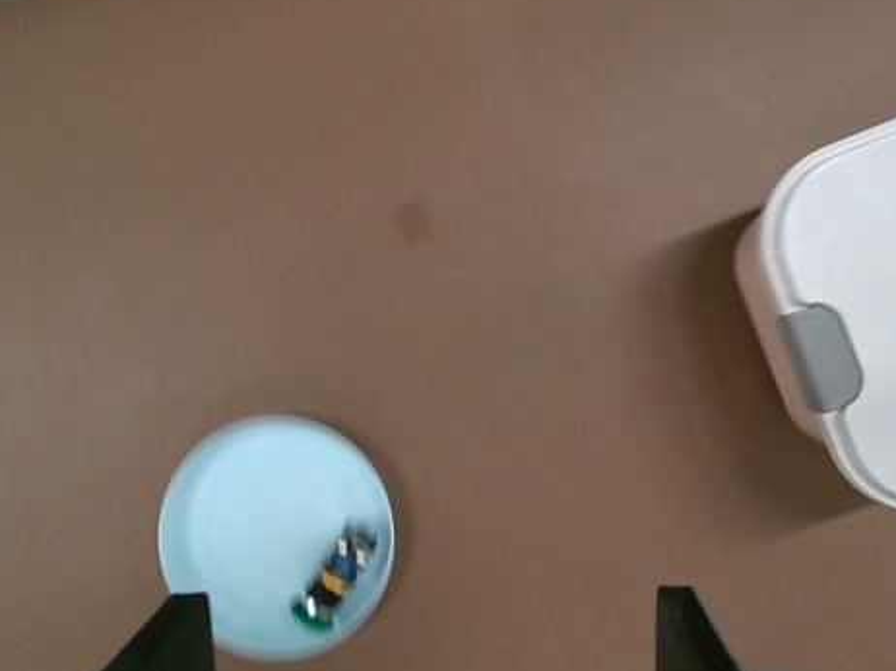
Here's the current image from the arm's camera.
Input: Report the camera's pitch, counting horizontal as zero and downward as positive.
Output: 87 degrees
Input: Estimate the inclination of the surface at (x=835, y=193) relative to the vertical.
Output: 90 degrees
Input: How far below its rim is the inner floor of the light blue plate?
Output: 1.8 centimetres
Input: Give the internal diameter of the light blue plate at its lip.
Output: 17.5 centimetres
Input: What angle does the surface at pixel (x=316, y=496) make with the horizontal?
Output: 1 degree
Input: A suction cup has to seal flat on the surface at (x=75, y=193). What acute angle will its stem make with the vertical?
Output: 0 degrees
